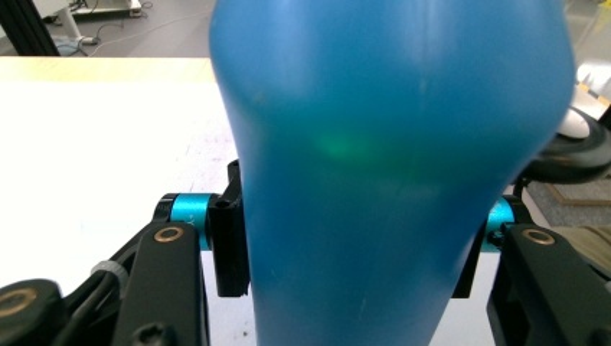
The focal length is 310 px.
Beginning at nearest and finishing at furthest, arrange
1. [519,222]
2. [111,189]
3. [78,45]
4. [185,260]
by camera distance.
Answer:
[185,260]
[519,222]
[111,189]
[78,45]

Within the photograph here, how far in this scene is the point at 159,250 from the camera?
2.57 inches

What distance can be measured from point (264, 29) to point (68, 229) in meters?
0.231

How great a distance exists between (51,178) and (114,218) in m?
0.079

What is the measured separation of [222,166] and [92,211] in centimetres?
9.8

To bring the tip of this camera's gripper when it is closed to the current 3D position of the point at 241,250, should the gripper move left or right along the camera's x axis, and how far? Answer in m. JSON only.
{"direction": "left", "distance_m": 0.028}

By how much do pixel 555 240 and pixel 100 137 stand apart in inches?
13.08

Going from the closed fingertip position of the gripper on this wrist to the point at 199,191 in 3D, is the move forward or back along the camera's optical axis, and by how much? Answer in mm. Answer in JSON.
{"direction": "forward", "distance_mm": 128}

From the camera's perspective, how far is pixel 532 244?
6.6 cm

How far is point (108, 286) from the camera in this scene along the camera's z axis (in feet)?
0.217

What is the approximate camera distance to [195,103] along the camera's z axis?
1.114 feet

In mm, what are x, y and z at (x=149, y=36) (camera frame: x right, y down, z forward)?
(-1142, -996, 2282)

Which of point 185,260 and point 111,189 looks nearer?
point 185,260

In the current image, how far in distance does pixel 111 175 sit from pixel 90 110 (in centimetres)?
12.1

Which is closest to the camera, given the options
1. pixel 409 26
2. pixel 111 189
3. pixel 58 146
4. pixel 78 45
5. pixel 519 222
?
pixel 409 26

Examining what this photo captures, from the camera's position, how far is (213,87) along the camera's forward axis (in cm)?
37.0

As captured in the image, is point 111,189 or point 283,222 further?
point 111,189

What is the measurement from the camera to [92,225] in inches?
8.35

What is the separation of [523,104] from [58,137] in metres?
0.355

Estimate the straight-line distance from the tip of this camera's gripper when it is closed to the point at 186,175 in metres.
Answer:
0.177

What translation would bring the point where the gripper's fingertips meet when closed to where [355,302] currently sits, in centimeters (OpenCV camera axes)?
(0.0, 2.2, -4.5)

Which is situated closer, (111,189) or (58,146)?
(111,189)

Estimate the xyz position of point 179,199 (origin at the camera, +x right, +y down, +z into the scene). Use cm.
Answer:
(-3.6, 0.8, 9.1)

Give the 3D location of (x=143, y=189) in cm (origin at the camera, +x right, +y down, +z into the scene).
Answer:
(-12.4, 1.4, 23.9)

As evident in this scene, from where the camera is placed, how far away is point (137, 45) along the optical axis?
2.146 meters

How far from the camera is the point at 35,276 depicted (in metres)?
0.183

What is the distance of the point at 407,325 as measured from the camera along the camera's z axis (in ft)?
0.248
